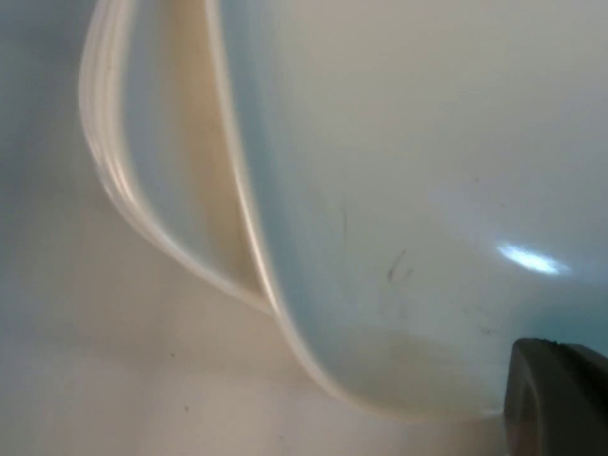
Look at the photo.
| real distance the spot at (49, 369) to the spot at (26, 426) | 15 mm. |
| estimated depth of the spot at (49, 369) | 158 mm. |
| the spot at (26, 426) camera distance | 156 mm. |
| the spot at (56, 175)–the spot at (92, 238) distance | 20 mm. |
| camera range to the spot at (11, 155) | 162 mm. |
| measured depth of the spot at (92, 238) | 165 mm. |
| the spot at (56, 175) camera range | 164 mm. |
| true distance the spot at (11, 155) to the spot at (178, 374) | 76 mm. |
